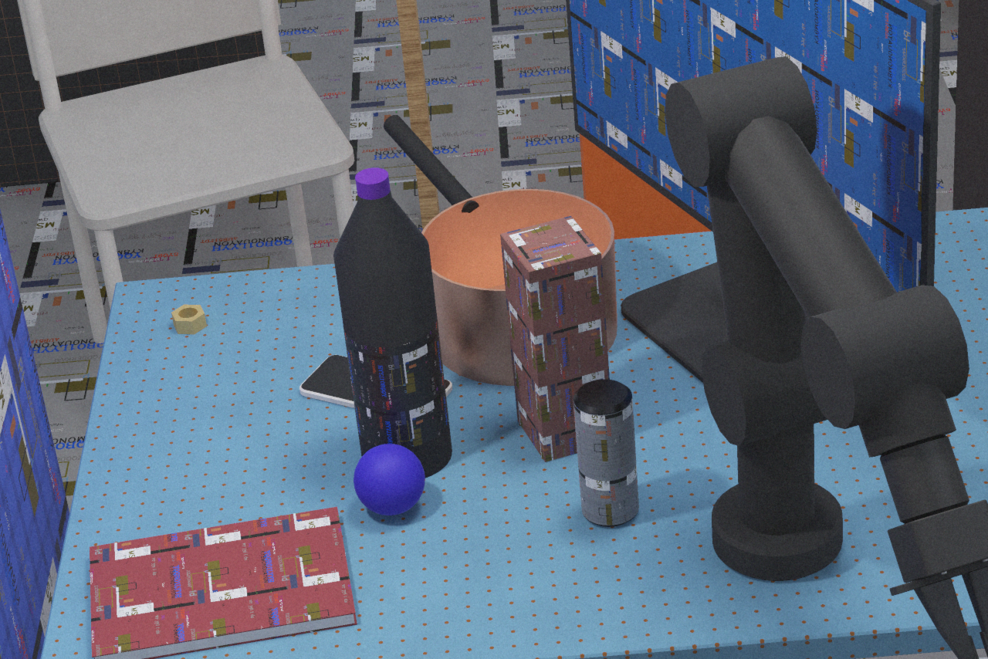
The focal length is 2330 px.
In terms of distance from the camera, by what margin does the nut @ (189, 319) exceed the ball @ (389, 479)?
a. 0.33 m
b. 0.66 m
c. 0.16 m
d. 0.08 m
a.
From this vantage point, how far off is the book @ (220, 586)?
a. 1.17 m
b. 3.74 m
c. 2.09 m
c.
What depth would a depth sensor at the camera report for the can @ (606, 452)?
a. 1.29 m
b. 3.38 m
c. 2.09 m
c.
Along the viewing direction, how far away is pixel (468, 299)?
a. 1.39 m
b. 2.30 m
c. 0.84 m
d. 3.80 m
b.
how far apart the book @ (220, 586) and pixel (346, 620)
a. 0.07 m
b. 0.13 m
b.
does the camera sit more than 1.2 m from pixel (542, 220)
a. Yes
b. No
a.
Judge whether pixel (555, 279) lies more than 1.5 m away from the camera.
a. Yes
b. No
a.
